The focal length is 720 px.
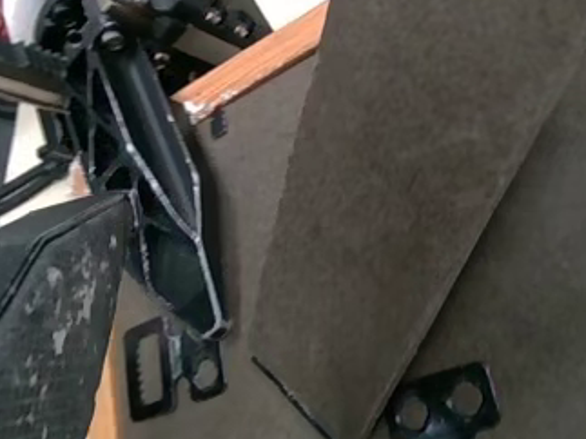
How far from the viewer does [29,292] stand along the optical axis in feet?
0.243

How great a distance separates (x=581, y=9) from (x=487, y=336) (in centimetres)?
5.2

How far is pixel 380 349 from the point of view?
11.4 centimetres

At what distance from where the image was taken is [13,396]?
0.230 ft

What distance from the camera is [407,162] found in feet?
0.334

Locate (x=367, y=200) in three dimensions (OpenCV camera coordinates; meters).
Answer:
(0.011, -0.003, 0.108)

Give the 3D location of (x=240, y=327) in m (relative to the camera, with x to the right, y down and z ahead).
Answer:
(-0.009, 0.020, 0.137)

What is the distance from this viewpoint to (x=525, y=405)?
10.6 cm

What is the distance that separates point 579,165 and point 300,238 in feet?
0.150

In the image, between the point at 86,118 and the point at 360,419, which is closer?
the point at 360,419

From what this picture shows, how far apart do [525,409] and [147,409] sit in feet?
0.237

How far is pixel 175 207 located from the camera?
14.8 cm

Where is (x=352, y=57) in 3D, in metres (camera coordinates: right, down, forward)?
(0.009, -0.024, 0.102)

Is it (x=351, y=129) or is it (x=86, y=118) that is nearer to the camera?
(x=351, y=129)

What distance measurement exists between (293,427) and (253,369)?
0.013m

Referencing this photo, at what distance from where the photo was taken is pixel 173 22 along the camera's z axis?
0.169 m

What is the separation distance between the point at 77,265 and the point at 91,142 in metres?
0.092

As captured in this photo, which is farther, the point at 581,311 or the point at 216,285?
the point at 216,285

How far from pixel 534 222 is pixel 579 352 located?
2.1 cm

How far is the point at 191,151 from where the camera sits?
15.4 centimetres

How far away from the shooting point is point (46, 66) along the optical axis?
179 millimetres
